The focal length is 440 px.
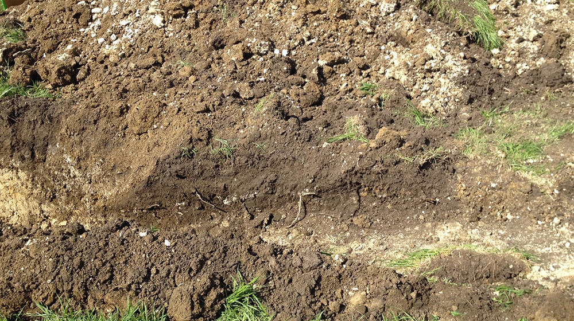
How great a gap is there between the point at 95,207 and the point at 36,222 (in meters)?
0.48

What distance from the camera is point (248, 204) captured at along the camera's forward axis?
11.3ft

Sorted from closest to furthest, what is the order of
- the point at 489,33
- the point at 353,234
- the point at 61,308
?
the point at 61,308, the point at 353,234, the point at 489,33

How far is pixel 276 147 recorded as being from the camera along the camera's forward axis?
343 cm

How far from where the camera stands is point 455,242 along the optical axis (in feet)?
10.5

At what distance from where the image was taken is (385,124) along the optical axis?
12.0ft

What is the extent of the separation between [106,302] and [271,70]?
2.20 meters

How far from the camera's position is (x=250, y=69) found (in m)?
3.81

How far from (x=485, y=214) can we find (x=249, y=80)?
2145 mm

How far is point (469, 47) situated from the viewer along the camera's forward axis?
398cm

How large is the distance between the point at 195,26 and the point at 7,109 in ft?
5.64

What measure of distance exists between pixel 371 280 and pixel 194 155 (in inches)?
62.7

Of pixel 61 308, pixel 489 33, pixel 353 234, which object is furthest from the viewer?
pixel 489 33

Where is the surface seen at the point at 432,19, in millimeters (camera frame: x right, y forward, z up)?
(1331, 4055, 1289)

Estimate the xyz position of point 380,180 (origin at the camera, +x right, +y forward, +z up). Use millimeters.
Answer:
(714, 3373, -155)

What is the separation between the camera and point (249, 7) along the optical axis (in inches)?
160

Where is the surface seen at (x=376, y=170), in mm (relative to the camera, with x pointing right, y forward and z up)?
(675, 3350, -76)

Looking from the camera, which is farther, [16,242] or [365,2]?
[365,2]

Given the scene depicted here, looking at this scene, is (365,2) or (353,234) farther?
(365,2)

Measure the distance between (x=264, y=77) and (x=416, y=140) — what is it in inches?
53.7

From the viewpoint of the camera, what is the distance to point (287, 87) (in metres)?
3.77

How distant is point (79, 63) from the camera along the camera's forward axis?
156 inches

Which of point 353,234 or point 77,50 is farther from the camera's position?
point 77,50
